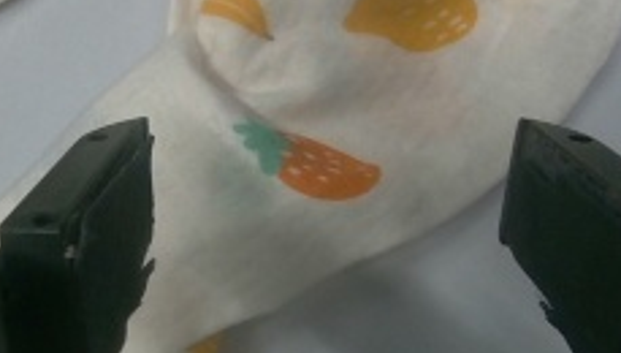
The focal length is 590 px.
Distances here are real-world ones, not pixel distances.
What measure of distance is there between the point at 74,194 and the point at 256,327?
8.1 centimetres

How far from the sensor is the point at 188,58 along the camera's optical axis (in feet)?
0.470

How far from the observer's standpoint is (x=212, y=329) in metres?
0.135

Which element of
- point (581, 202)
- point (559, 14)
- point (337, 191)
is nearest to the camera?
point (581, 202)

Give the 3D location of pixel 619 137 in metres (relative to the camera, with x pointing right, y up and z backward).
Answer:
(0.074, 0.010, -0.146)

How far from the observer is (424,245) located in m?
0.144

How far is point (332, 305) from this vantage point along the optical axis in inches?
5.61

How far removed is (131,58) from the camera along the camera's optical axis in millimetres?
167

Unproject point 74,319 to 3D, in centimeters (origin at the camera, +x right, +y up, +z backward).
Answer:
(-2.7, -1.6, -6.7)

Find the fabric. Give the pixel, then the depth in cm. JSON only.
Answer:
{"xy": [402, 9], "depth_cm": 14.9}

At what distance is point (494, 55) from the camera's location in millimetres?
154

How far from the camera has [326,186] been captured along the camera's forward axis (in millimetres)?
132

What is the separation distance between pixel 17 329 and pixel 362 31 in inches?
4.26

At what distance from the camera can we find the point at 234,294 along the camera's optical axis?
0.133 meters

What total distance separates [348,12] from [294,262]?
63 mm

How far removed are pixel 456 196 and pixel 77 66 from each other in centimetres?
11.3

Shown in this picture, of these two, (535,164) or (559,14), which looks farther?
(559,14)

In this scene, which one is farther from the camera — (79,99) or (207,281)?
(79,99)
